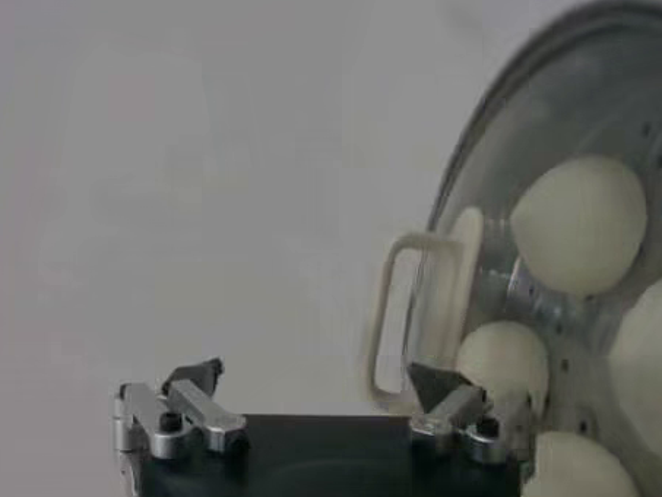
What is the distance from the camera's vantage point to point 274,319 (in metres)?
0.545

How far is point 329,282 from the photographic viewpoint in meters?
0.557

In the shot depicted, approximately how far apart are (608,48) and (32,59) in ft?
1.807

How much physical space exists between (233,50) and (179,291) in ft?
0.936

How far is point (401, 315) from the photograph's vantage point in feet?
1.823

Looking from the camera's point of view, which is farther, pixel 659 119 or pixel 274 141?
pixel 274 141

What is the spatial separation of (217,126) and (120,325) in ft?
0.813

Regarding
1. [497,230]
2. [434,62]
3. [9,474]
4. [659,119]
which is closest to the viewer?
[659,119]

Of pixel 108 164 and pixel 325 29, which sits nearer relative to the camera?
pixel 108 164

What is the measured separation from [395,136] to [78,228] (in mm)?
377

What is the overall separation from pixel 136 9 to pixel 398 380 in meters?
0.522

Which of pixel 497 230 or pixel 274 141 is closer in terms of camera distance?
pixel 497 230

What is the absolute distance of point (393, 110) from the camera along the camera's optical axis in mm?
576

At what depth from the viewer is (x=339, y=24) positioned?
0.576 m

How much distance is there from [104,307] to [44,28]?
12.63 inches

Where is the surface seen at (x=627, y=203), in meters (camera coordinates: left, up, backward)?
(-0.156, 0.023, -0.264)

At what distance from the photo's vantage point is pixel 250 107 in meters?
0.551

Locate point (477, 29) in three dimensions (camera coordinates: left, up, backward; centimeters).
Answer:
(-17.7, 26.6, -59.9)

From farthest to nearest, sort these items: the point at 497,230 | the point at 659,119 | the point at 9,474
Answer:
1. the point at 9,474
2. the point at 497,230
3. the point at 659,119

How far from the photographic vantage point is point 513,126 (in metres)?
0.303

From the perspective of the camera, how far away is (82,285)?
1.672ft

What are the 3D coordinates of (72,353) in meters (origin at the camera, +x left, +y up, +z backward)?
(0.283, -0.114, -0.503)

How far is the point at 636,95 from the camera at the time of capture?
264 mm
